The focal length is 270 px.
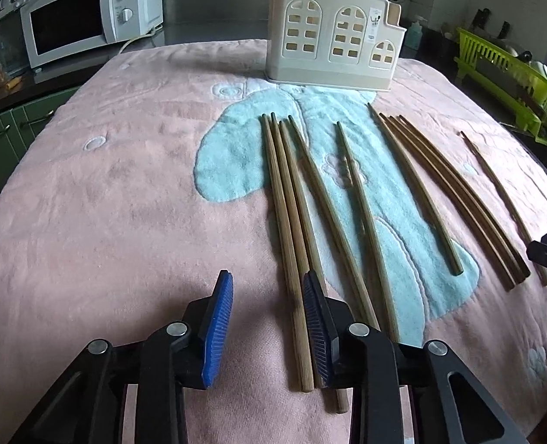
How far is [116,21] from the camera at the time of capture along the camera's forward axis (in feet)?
1.604

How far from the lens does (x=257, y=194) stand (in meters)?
0.187

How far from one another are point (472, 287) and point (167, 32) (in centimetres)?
92.5

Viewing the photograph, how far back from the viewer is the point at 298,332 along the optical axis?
12.5cm

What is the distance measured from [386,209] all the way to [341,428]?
0.151 metres

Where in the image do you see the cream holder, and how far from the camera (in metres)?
(335, 47), 0.286 metres

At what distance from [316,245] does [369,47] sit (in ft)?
0.976

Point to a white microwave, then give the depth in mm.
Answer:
(92, 13), 443 mm

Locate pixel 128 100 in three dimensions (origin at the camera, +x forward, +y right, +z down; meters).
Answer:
(0.271, -0.180, -0.150)

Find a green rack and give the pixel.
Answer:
[518,87]

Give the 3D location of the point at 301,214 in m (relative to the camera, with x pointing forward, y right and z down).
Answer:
(0.174, 0.019, -0.005)

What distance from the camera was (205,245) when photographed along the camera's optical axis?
6.11 inches

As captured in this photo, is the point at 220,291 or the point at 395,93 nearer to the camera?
the point at 220,291

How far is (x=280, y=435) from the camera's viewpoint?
9.3cm

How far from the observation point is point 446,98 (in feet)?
1.275

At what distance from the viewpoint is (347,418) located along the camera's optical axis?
0.327 feet

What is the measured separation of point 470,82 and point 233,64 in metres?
0.797

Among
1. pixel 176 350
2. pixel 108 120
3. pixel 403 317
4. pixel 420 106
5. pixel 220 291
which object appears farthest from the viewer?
pixel 420 106

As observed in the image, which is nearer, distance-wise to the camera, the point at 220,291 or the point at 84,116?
the point at 220,291

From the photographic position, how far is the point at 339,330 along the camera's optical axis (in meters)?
0.079
